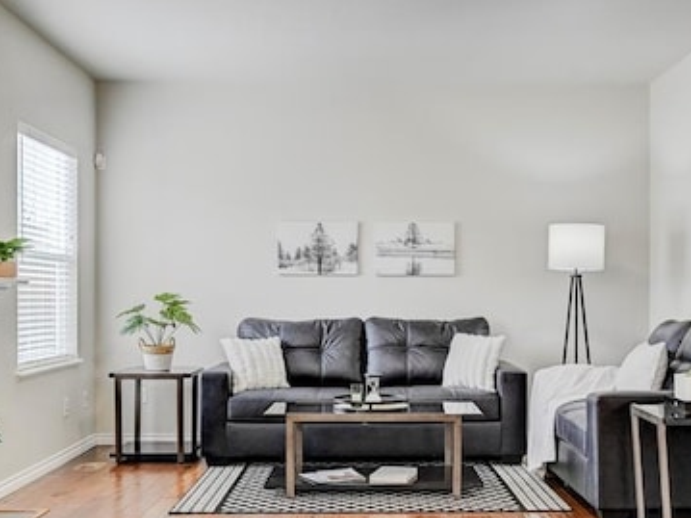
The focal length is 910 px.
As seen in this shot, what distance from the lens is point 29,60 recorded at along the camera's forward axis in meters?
5.52

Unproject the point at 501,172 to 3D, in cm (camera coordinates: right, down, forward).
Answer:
(117, -65, 689)

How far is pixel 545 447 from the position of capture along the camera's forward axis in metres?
5.24

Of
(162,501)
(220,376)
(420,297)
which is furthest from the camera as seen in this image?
(420,297)

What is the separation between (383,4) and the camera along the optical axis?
4.99m

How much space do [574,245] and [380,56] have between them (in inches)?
71.5

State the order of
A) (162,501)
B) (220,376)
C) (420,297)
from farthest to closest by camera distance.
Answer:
(420,297) → (220,376) → (162,501)

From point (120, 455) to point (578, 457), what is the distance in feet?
9.87

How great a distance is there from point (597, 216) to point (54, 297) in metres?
3.95

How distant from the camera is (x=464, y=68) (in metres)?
6.34

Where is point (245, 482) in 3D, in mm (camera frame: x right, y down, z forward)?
(-588, 1313, 5327)

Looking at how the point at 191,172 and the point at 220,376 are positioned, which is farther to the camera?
the point at 191,172

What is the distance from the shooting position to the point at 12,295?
16.9 feet

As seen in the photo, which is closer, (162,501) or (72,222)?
(162,501)

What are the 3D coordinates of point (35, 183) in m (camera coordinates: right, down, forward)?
(-1.91, -0.46, 5.69)

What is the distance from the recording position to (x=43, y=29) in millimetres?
5542

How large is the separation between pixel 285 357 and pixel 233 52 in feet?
6.78

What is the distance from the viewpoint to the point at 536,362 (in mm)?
6826

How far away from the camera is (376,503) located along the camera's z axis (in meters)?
4.77

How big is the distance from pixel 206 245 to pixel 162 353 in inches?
40.8

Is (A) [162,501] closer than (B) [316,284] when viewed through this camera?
Yes

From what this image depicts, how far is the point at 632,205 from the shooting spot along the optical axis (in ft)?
22.6

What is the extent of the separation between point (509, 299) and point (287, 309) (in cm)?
166
